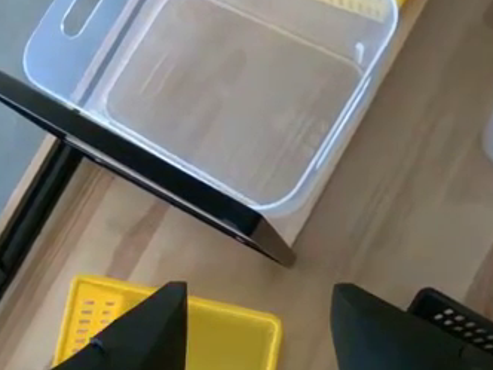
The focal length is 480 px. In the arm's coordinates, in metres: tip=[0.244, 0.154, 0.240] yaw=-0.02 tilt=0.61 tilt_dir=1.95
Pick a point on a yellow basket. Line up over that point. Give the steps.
Yellow basket: pixel (232, 332)
Spot straight below the gripper: (333, 317)
Offset right in the picture ~ -0.077 m
Offset up in the picture ~ -0.011 m
Picture right, in the arm's axes = (cos(yaw), sin(yaw)) = (cos(-0.02), sin(-0.02)) = (1.000, -0.020)
Picture up, in the arm's axes = (-sin(yaw), cos(yaw)) = (0.020, 1.000)
Move = offset right * picture right + offset up * picture up = -0.077 * (1.000, -0.020) + (-0.011) * (0.020, 1.000) = (-0.077, -0.009) m
Target = tip + move = (0.244, 0.154) + (-0.077, -0.009) = (0.167, 0.145) m
Distance to move = sqrt((-0.077)**2 + (-0.009)**2) = 0.078 m
Lined up already (within 0.02 m)? 0.078 >= 0.02, so no
